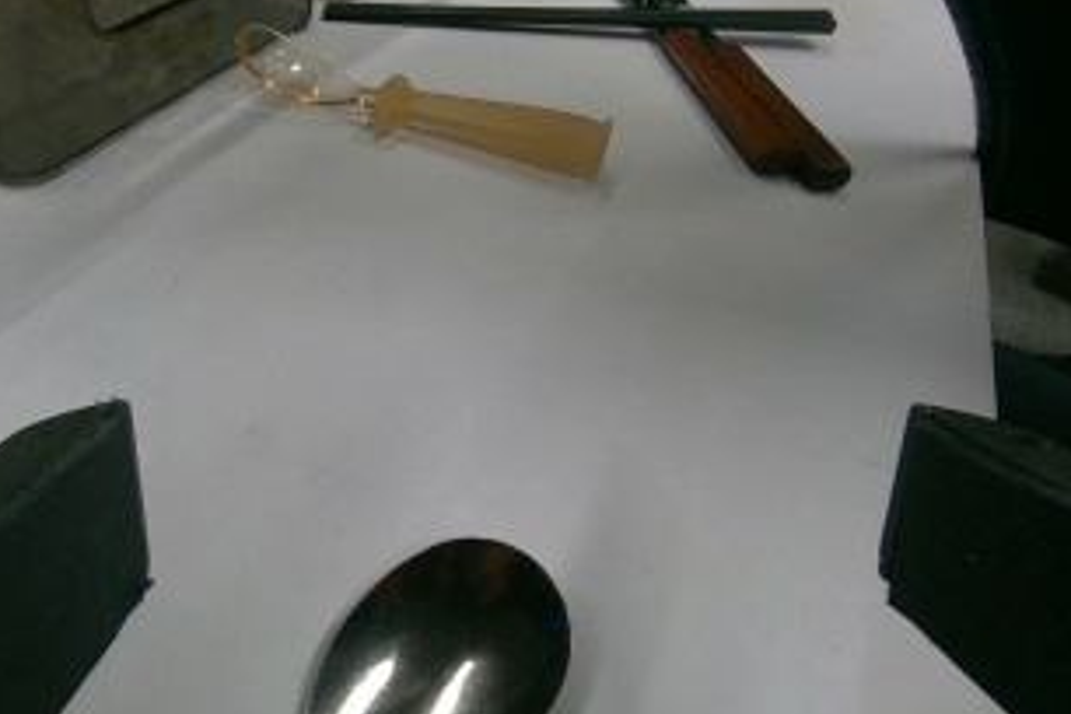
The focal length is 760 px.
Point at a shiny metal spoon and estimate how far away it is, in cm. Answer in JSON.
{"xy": [439, 677], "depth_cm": 13.1}
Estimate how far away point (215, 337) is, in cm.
18.8
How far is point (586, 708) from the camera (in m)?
0.141
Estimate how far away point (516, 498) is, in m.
0.169
